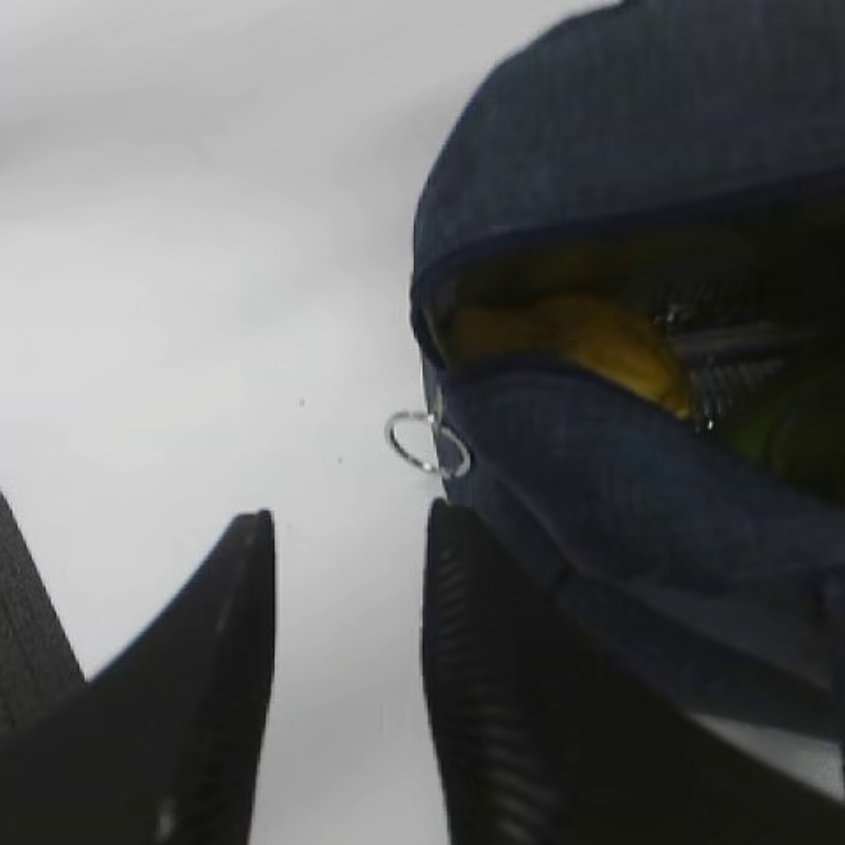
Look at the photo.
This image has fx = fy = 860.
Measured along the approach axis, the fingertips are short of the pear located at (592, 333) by 178 mm.
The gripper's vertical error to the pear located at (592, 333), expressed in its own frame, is 32 mm down.
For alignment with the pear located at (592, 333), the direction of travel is right.
